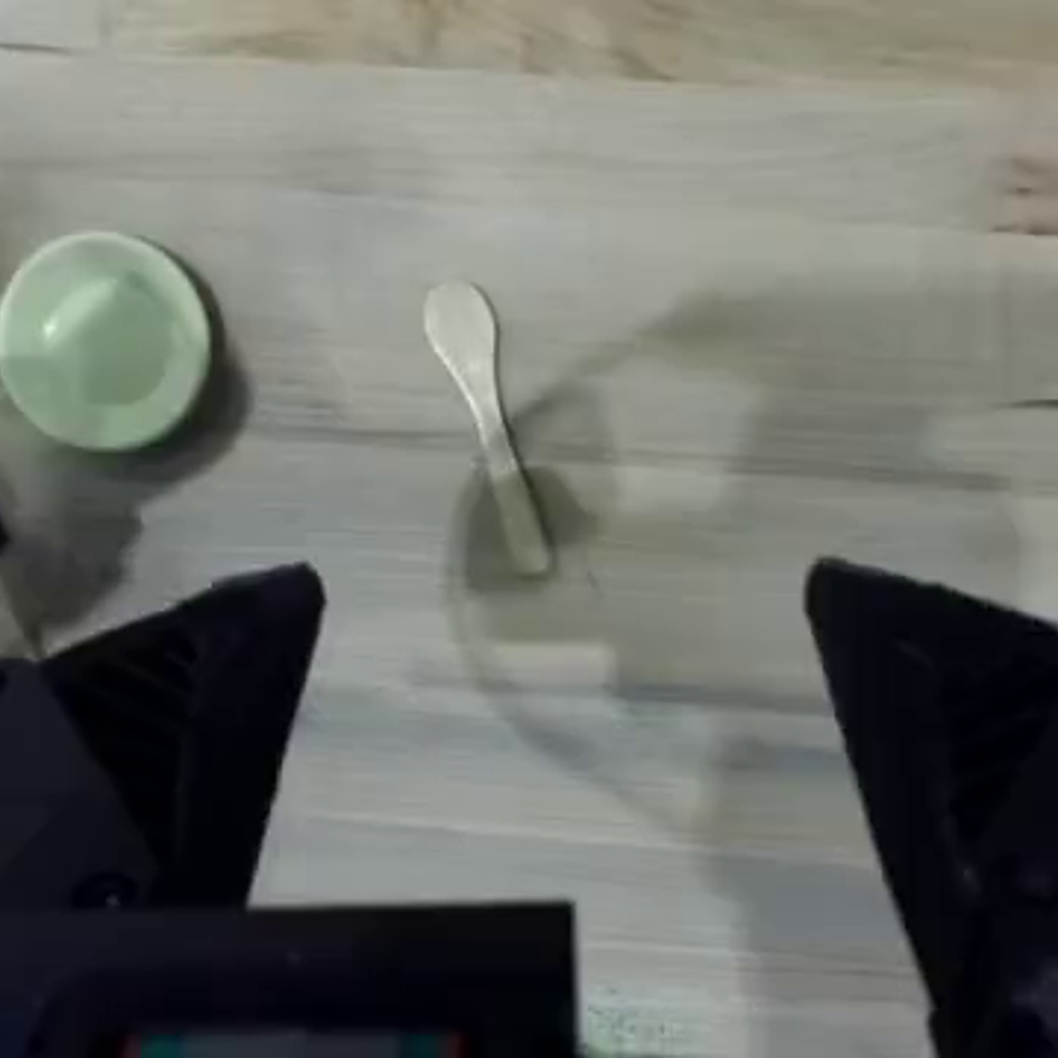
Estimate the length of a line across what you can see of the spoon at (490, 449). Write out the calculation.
Real span ≈ 10.9 cm
Opposite edges: (449, 283), (521, 571)
Span in the image = sqrt((521 - 449)^2 + (571 - 283)^2) = 297 px
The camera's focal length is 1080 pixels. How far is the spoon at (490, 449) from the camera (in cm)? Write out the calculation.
Depth = focal length * real span / span in the image = 1080 * 10.9 / 297 = 39.6 cm
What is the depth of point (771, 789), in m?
0.407
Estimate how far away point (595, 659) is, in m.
0.405
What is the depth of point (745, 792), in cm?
40.8
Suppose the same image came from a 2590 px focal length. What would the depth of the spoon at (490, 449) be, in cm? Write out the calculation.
Depth = focal length * real span / span in the image = 2590 * 10.9 / 297 = 95.1 cm
